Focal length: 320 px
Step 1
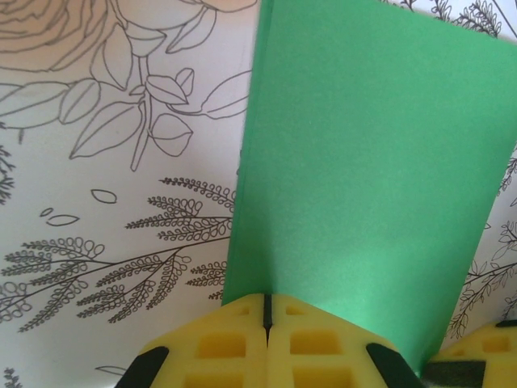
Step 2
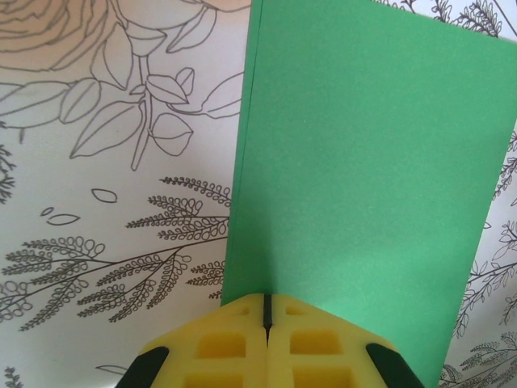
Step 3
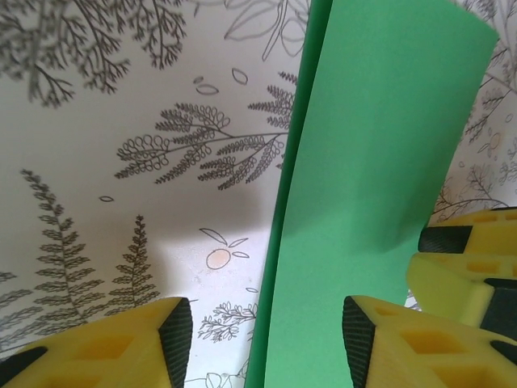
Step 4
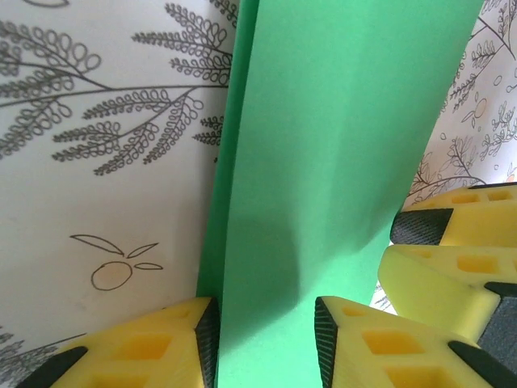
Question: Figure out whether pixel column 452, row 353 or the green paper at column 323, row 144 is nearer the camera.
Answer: Pixel column 452, row 353

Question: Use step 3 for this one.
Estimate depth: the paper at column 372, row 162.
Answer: About 125 mm

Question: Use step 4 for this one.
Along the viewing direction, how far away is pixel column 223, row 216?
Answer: About 79 mm

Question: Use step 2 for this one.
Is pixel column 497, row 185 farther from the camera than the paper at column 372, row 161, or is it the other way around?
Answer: Pixel column 497, row 185

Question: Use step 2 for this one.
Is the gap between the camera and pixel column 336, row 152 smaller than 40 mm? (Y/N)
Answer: N

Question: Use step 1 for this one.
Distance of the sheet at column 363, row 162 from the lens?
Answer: About 92 mm

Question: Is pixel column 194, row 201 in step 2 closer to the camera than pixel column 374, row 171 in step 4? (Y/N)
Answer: Y

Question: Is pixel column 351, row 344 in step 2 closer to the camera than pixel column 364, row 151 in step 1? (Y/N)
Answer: Y

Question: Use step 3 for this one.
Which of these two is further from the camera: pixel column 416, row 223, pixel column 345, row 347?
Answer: Pixel column 416, row 223

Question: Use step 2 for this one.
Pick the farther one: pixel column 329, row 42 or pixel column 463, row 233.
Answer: Pixel column 463, row 233

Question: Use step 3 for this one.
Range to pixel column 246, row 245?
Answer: About 110 mm

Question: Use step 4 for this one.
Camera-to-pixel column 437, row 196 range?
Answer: About 141 mm

